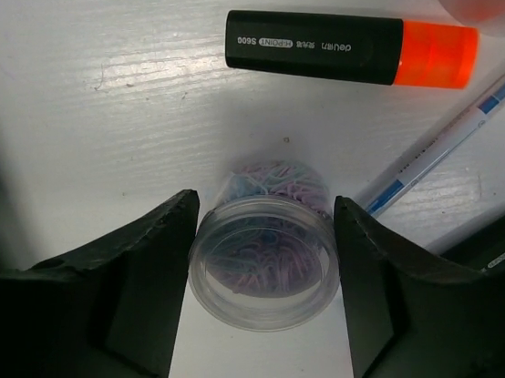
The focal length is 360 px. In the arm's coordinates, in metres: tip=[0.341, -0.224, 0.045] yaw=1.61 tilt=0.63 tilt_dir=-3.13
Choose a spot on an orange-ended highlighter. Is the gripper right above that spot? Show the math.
Orange-ended highlighter: pixel (348, 50)
Spot straight below the gripper: (265, 202)
Gap right in the picture ≈ 0.034 m
Gap up in the picture ≈ 0.062 m
Picture right, in the arm's axes = (cos(yaw), sin(yaw)) = (cos(1.61), sin(1.61)) = (-0.039, 0.999)
Picture up, in the arm's axes = (-sin(yaw), cos(yaw)) = (-0.999, -0.039)
Move = gap right × picture right + gap up × picture up = 0.034 × (-0.039, 0.999) + 0.062 × (-0.999, -0.039) = (-0.063, 0.032) m
New position = tip + move = (0.341, -0.224) + (-0.063, 0.032) = (0.278, -0.192) m
Length of the move = √((-0.063)² + 0.032²) = 0.071 m
Lined up (within 0.02 m)? 0.071 ≥ 0.02, so no
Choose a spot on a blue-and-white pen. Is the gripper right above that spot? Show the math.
Blue-and-white pen: pixel (462, 127)
Spot straight below the gripper: (265, 202)
Gap right in the picture ≈ 0.094 m
Gap up in the picture ≈ 0.028 m
Picture right, in the arm's axes = (cos(yaw), sin(yaw)) = (cos(1.61), sin(1.61)) = (-0.039, 0.999)
Picture up, in the arm's axes = (-sin(yaw), cos(yaw)) = (-0.999, -0.039)
Move = gap right × picture right + gap up × picture up = 0.094 × (-0.039, 0.999) + 0.028 × (-0.999, -0.039) = (-0.032, 0.093) m
New position = tip + move = (0.341, -0.224) + (-0.032, 0.093) = (0.309, -0.131) m
Length of the move = √((-0.032)² + 0.093²) = 0.098 m
Lined up (within 0.02 m)? 0.098 ≥ 0.02, so no
